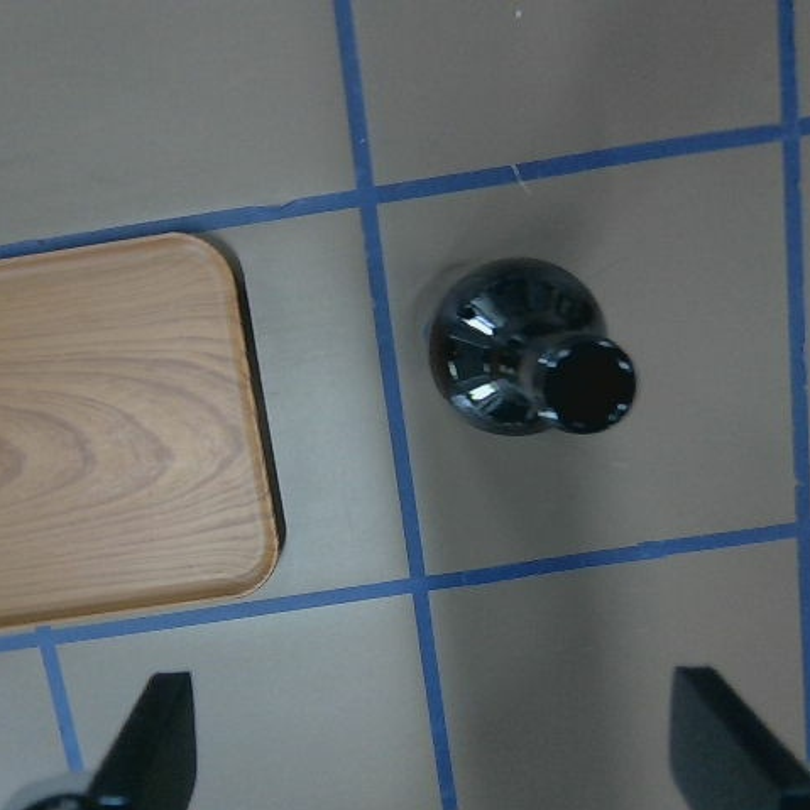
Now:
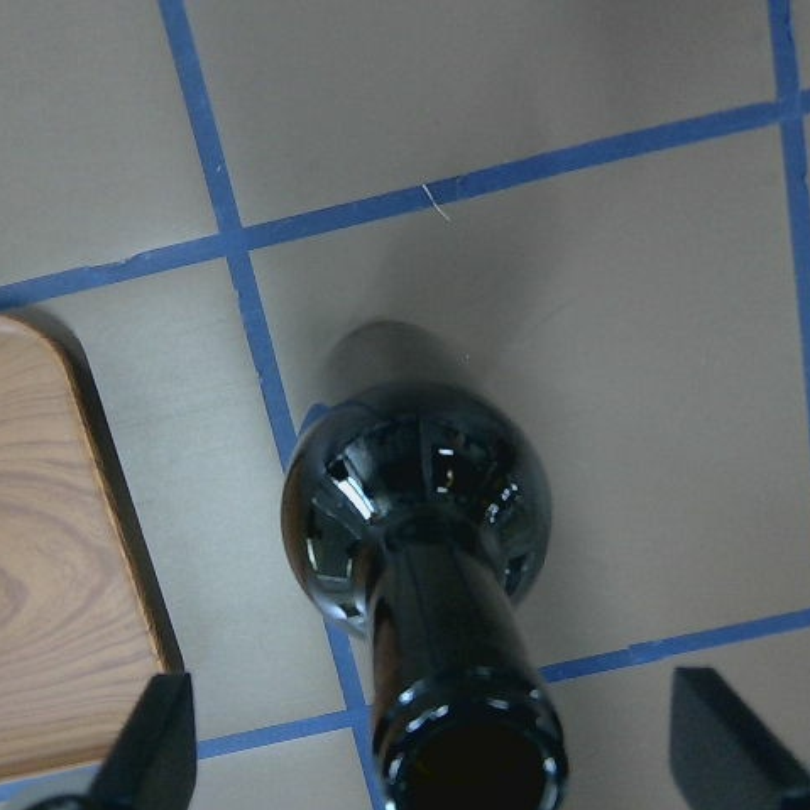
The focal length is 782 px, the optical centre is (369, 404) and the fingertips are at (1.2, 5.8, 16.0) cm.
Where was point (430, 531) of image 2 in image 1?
[543, 329]
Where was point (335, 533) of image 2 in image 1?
[470, 352]
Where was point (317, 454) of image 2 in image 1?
[449, 312]
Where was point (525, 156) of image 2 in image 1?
[589, 150]
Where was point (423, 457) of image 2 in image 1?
[530, 298]
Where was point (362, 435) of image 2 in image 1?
[484, 290]
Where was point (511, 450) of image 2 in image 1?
[590, 309]
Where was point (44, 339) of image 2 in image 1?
[220, 256]
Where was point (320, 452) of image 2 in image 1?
[452, 310]
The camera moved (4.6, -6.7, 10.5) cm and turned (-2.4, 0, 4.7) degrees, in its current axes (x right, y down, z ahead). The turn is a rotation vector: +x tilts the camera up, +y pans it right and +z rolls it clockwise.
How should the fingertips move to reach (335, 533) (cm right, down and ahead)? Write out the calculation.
In image 1: (470, 352)
Lens distortion: small
Corrected for the turn = (470, 352) rotated by (2.4, 0, -4.7) degrees = (464, 311)
Shift in y = 311 - 533 = -222 px
Pixels from centre = 311 - 404 = -93 px
Depth = (focal length * move down - pixels from centre * move ahead) / shift = (782 * (-6.7) - (-93) * 10.5) / (-222) = (-5239.4 - (-976.5)) / (-222) = -4262.9 / (-222) = 19.2 cm
Right of the camera = (x - centre x) * depth / focal length = (335 - 369) * 19.2 / 782 = -0.8 cm
Down from the camera = (y - centre y) * depth / focal length = (533 - 404) * 19.2 / 782 = 3.2 cm
From the fingertips = (right, down, depth) - fingertips = (-0.8, 3.2, 19.2) - (1.2, 5.8, 16.0) = (-2.0, -2.6, 3.2) cm
Between the fingers? no
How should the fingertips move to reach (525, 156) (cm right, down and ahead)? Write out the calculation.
In image 1: (589, 150)
Lens distortion: small
Corrected for the turn = (589, 150) rotated by (2.4, 0, -4.7) degrees = (569, 96)
Shift in y = 96 - 156 = -60 px
Pixels from centre = 96 - 404 = -308 px
Depth = (focal length * move down - pixels from centre * move ahead) / shift = (782 * (-6.7) - (-308) * 10.5) / (-60) = (-5239.4 - (-3234)) / (-60) = -2005.4 / (-60) = 33.4 cm
Right of the camera = (x - centre x) * depth / focal length = (525 - 369) * 33.4 / 782 = 6.7 cm
Down from the camera = (y - centre y) * depth / focal length = (156 - 404) * 33.4 / 782 = -10.6 cm
From the fingertips = (right, down, depth) - fingertips = (6.7, -10.6, 33.4) - (1.2, 5.8, 16.0) = (5.5, -16.4, 17.4) cm
Between the fingers? no
